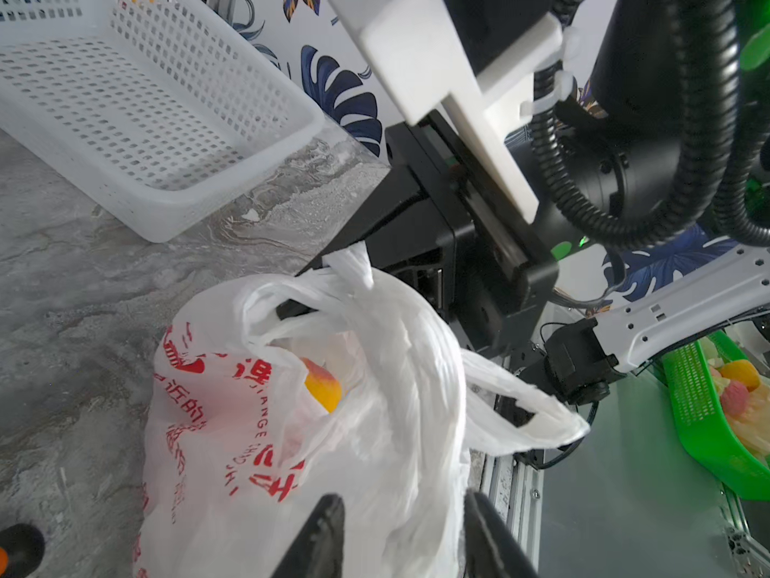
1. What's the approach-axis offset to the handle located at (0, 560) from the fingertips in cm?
Looks like 5.8cm.
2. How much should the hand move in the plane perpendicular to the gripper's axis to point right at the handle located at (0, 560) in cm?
Move 22.4cm to the left and 11.9cm down.
